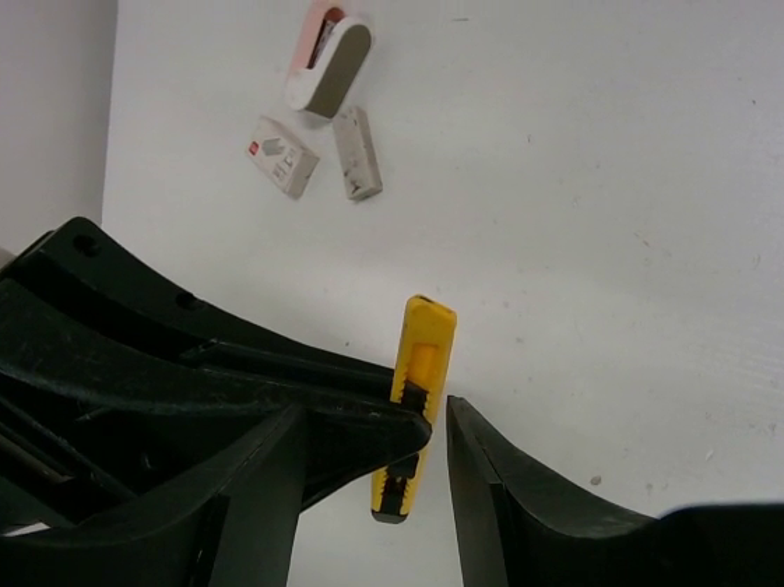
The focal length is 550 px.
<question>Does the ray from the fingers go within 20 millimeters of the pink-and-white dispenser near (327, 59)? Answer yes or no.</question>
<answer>no</answer>
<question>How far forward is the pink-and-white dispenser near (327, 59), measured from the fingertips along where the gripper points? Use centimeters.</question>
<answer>Still 25.4 centimeters.</answer>
